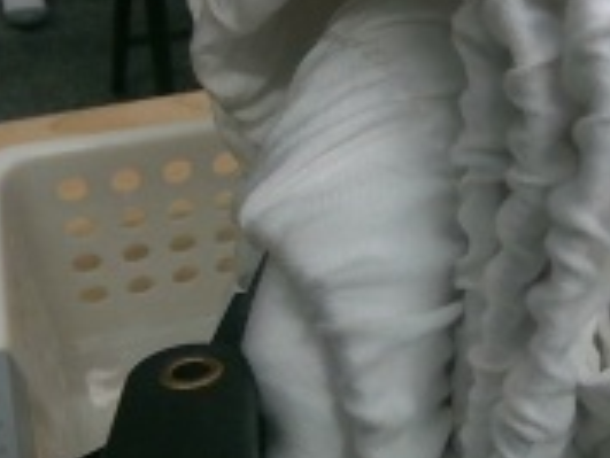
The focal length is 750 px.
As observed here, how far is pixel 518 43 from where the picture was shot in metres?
0.07

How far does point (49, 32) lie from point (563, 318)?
4.778 ft

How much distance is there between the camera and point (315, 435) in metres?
0.08

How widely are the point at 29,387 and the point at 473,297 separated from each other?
0.444 ft

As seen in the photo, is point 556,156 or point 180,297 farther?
point 180,297

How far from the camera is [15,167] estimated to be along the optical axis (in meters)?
0.21

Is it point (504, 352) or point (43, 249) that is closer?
point (504, 352)

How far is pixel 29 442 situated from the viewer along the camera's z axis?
0.17 m

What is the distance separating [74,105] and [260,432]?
127.8 cm

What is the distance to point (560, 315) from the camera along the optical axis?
0.07 metres

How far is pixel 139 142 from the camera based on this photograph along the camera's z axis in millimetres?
222

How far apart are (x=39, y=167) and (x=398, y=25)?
15.7 centimetres

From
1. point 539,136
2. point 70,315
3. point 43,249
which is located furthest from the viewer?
point 70,315

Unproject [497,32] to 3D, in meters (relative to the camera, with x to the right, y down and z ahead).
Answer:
(0.018, -0.018, 0.066)

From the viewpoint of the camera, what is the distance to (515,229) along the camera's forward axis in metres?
0.07

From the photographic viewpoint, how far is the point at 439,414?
78mm

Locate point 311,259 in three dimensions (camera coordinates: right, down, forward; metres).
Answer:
(0.001, 0.003, 0.078)

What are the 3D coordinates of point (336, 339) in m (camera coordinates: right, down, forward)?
(0.003, 0.011, 0.077)

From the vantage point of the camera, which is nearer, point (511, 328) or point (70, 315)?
point (511, 328)

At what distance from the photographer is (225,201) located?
0.24m

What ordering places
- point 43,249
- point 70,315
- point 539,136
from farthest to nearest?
point 70,315 > point 43,249 > point 539,136
